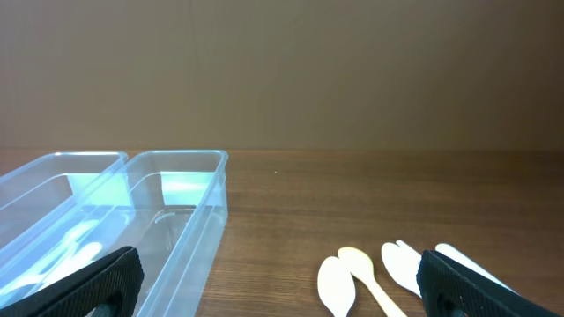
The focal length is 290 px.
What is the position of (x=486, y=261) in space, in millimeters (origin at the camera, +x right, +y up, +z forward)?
(237, -119, 323)

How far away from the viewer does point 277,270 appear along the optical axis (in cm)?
32.3

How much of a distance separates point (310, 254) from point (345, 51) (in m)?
0.373

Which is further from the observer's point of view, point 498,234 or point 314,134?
point 314,134

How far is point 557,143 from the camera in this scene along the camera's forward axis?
0.564 m

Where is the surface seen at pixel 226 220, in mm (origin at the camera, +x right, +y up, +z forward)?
(-75, -90, 408)

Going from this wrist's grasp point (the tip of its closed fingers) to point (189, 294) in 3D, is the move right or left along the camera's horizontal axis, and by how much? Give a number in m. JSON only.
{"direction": "left", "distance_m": 0.082}

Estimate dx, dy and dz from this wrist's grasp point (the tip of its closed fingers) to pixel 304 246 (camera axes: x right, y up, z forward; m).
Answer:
(0.031, -0.077, 0.262)

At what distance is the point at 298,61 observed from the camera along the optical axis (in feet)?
1.782

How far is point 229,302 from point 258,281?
38mm

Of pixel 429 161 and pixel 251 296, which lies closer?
pixel 251 296

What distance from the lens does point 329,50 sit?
0.529 m

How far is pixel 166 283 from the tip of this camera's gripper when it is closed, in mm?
151

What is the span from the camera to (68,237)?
34.6 centimetres

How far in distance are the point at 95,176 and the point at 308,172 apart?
344mm

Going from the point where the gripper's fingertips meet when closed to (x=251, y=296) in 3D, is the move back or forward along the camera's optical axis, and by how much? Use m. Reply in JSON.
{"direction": "forward", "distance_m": 0.199}

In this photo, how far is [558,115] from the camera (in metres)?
0.540

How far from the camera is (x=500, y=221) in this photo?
1.261 ft

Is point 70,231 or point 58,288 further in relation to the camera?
point 70,231

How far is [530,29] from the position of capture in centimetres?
48.1

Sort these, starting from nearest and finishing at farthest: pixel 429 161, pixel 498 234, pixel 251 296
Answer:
pixel 251 296
pixel 498 234
pixel 429 161

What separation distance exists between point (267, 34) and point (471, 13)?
0.351m

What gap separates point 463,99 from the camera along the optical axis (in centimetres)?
54.4

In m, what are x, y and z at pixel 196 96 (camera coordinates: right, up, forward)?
(-0.174, 0.128, 0.597)

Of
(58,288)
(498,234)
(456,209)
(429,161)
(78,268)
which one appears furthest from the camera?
(429,161)

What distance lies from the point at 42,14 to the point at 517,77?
90.5 centimetres
